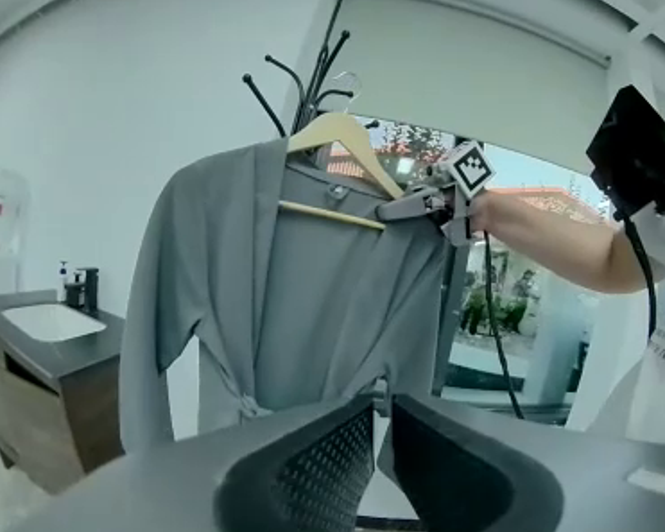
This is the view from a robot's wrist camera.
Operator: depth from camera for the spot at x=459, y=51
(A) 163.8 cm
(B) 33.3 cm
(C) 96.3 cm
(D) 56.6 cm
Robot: C
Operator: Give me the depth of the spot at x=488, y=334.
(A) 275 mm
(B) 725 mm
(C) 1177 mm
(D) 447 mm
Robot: C
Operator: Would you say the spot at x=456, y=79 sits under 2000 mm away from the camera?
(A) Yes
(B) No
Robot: A
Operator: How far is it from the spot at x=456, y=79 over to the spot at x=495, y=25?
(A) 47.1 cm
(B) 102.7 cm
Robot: A
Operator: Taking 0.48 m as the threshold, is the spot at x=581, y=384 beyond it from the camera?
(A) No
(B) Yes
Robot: B
